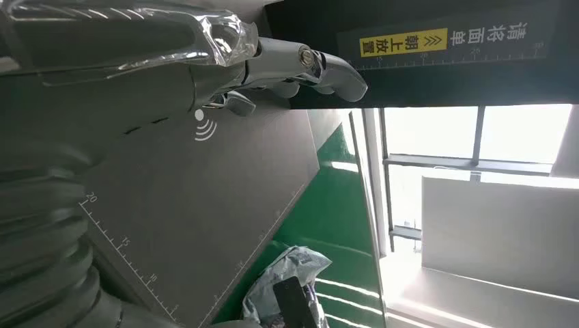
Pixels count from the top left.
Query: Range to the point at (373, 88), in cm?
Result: 35
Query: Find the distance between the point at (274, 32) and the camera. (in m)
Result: 0.38
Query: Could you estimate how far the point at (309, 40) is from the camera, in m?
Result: 0.36
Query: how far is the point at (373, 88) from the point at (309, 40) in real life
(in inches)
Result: 4
